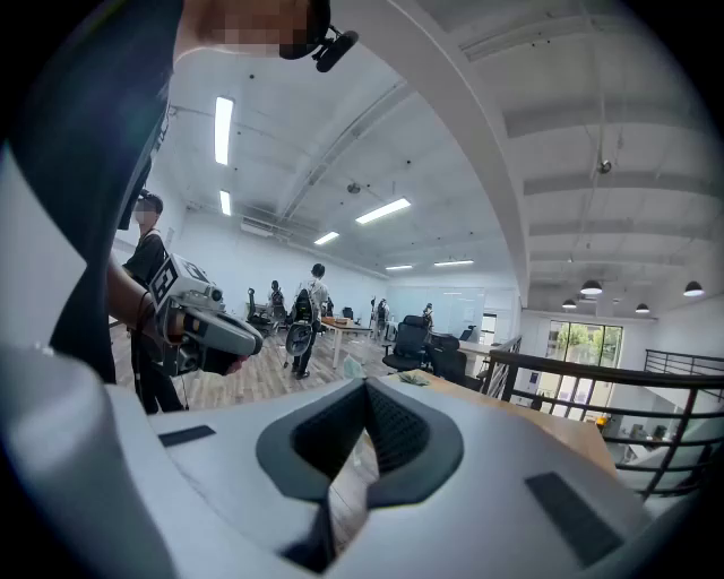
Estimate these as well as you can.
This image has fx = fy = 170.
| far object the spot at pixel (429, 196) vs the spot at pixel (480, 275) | the spot at pixel (480, 275) |
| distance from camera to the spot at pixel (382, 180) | 3.1 m |
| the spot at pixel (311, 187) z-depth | 3.3 m |
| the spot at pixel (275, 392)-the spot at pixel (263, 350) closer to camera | the spot at pixel (275, 392) |
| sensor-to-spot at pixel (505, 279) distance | 4.6 m |
